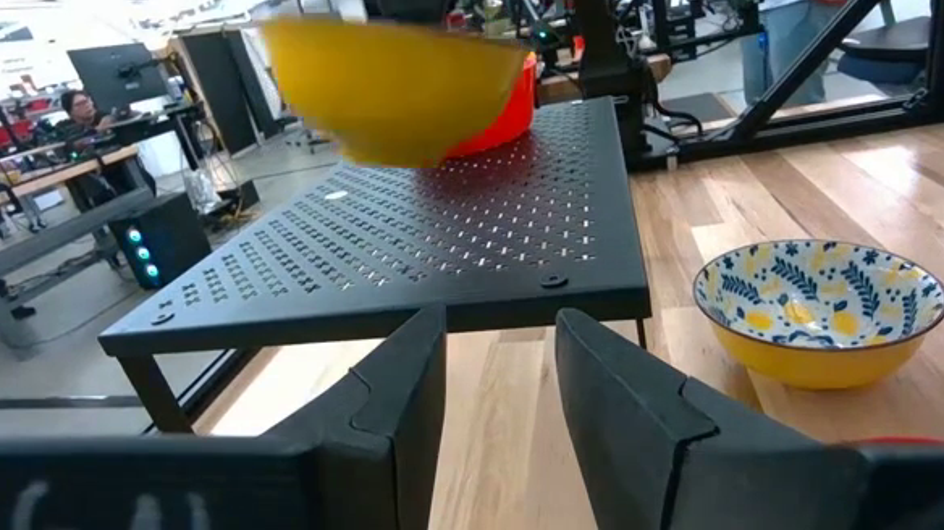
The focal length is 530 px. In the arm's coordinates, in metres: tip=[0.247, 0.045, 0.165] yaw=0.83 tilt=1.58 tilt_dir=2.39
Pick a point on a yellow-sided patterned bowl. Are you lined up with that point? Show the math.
Yellow-sided patterned bowl: pixel (823, 309)
Where the gripper would land if lowered straight down: below the image
Error right in the image ≈ 0.196 m
Error up in the image ≈ 0.208 m
Image right, in the arm's axes = (cos(yaw), sin(yaw)) = (cos(0.83), sin(0.83)) = (0.675, 0.738)
Image up, in the arm's axes = (-sin(yaw), cos(yaw)) = (-0.738, 0.675)
Move = error right × image right + error up × image up = 0.196 × (0.675, 0.738) + 0.208 × (-0.738, 0.675) = (-0.021, 0.285) m
Goal = tip + move = (0.247, 0.045) + (-0.021, 0.285) = (0.226, 0.330) m
Distance to move = √((-0.021)² + 0.285²) = 0.286 m
Lined up (within 0.02 m)? 0.286 ≥ 0.02, so no
